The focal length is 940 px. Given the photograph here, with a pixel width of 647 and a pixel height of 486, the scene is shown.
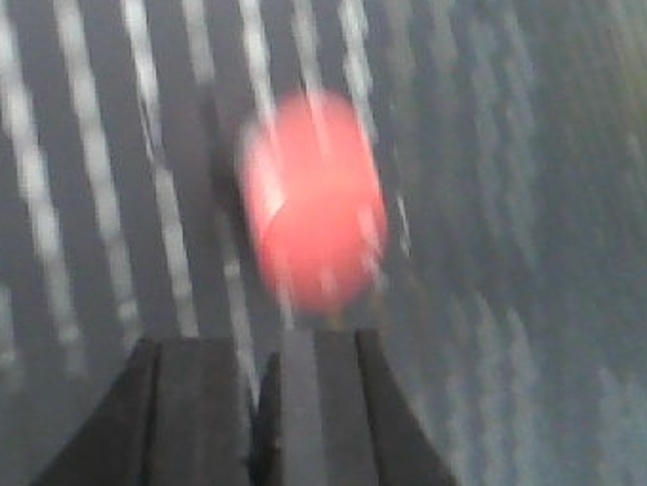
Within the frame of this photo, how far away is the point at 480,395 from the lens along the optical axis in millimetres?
342

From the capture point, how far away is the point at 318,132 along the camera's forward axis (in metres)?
0.236

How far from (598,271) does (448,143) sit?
9.9 cm

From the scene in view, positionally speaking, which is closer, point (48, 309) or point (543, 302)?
point (48, 309)

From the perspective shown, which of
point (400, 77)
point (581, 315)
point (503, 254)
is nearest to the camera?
point (400, 77)

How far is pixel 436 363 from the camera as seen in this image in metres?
0.323

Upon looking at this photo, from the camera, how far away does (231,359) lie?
106 millimetres

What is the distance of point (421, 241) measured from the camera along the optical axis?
0.302m

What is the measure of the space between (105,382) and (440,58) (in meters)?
0.136

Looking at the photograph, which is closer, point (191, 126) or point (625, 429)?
point (191, 126)

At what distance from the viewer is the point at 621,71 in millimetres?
336

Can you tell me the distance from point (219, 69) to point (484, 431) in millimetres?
177

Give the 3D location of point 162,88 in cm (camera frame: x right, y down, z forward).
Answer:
(-4.1, -3.9, 23.3)

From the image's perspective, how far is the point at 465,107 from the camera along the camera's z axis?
296mm

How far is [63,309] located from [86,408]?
3.0cm

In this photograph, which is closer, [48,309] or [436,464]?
[436,464]

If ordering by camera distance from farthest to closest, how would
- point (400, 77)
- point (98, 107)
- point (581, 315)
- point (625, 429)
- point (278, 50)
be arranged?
point (625, 429) → point (581, 315) → point (400, 77) → point (278, 50) → point (98, 107)

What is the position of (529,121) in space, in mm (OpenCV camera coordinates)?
(68, -41, 315)

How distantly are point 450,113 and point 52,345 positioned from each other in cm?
13.8

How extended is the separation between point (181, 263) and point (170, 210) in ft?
0.052

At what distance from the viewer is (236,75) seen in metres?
0.244

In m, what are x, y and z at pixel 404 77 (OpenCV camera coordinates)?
(0.024, -0.049, 0.278)

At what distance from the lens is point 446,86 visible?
0.289 meters
